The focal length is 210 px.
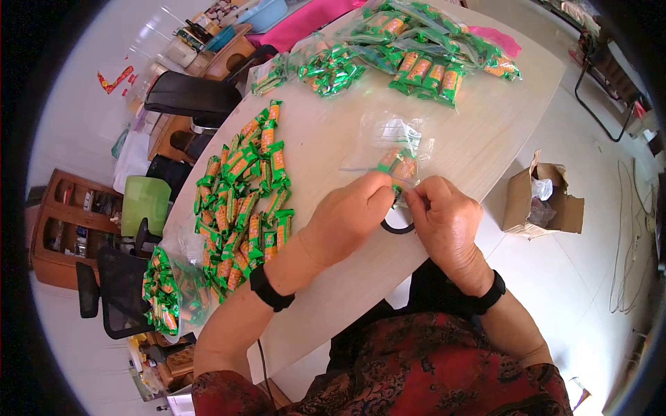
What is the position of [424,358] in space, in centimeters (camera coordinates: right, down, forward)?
(10.0, 18.3, 22.6)

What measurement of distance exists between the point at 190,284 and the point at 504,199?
1200mm

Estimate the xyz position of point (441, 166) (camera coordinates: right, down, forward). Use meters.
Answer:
(0.130, -0.076, 0.272)

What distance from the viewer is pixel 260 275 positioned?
232 mm

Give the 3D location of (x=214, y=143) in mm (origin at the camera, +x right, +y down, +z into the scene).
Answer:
(-375, -215, 477)

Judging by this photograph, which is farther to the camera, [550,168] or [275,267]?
[550,168]

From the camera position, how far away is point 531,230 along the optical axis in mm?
565

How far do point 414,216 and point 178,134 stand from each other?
1.258m

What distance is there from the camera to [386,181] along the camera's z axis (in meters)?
0.221

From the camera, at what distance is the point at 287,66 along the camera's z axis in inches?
15.70

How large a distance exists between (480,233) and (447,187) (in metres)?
0.821

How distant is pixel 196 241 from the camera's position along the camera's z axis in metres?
0.386

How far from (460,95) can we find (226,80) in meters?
1.134

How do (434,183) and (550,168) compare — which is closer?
(434,183)

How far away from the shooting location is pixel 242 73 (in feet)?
2.947

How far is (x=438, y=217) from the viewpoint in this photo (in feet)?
0.679

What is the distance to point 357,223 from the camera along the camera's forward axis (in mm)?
207

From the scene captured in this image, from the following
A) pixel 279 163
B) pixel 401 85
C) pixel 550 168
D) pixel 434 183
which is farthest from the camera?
pixel 550 168

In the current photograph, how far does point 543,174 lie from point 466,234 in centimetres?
69.0

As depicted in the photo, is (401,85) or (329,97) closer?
(401,85)

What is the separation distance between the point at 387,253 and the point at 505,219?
2.724 ft

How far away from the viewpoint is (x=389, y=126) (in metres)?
0.270

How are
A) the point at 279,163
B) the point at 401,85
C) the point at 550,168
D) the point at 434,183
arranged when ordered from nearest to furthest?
the point at 434,183 → the point at 401,85 → the point at 279,163 → the point at 550,168
